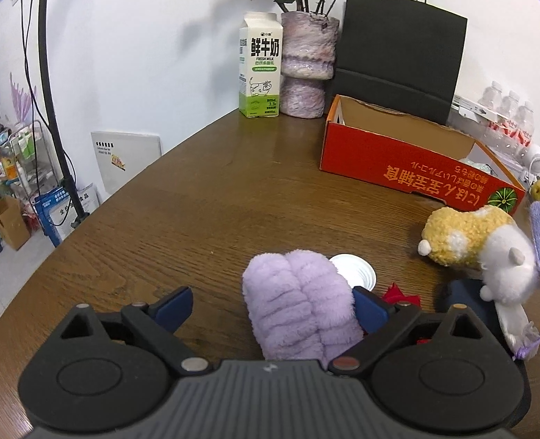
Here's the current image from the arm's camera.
Which has the larger distance to the camera, point (150, 172) or point (68, 254)?
Point (150, 172)
Distance of point (330, 211) from the lens? Use metres.
0.270 metres
Which is further off, point (226, 48) or point (346, 318)?
Point (226, 48)
Along the viewing direction, how far away is point (71, 265)? Use metres.
0.185 metres
How far is point (150, 172) away from point (346, 318)? Use metres.
0.301 metres
How far does point (189, 44) lie from the point of view of this shot? Use metres.
0.589 metres
So how far is point (68, 254) from point (226, 48)? Use metres.
0.627 metres
I'd like to know the distance between point (189, 44) and point (71, 265). Use metres.
0.678 metres
